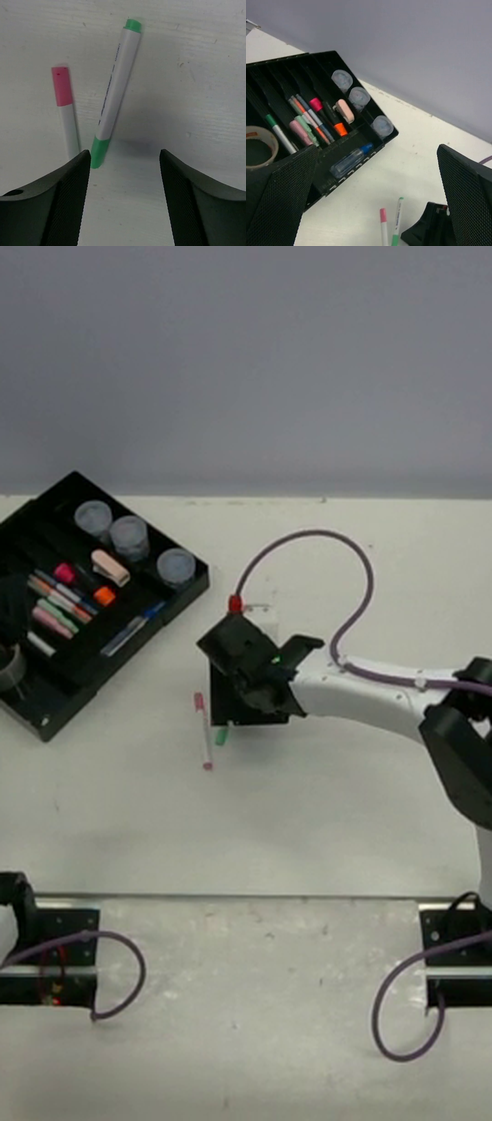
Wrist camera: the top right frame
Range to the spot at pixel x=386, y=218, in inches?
Approx. 18.5 in.
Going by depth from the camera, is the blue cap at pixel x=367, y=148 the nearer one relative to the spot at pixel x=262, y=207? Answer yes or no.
No.
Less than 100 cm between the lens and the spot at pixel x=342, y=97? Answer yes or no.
Yes.
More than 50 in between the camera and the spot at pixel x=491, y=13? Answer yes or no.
No.
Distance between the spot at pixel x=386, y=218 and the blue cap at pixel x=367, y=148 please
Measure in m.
Approx. 0.173 m.
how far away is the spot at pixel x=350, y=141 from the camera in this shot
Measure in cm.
Approx. 52.9 cm.
